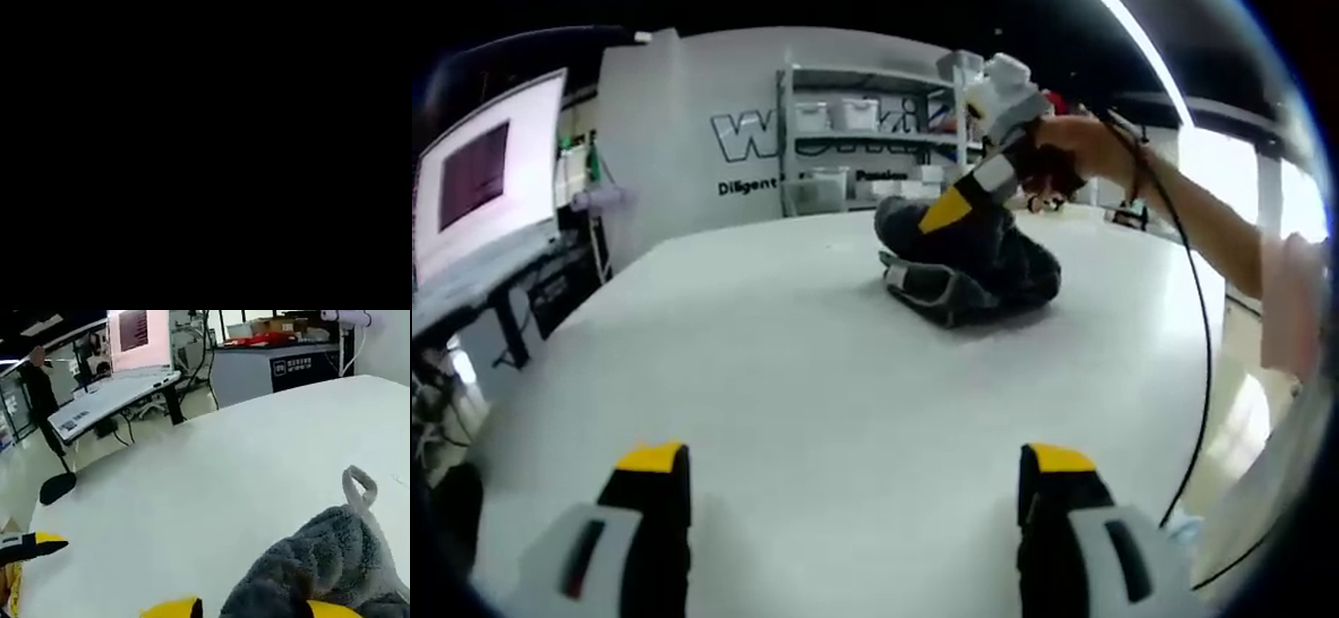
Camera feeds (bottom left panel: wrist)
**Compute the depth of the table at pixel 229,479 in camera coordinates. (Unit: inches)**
14

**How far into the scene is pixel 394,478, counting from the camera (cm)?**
26

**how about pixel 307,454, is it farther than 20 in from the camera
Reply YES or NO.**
NO

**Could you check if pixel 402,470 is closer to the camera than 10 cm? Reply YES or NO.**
NO

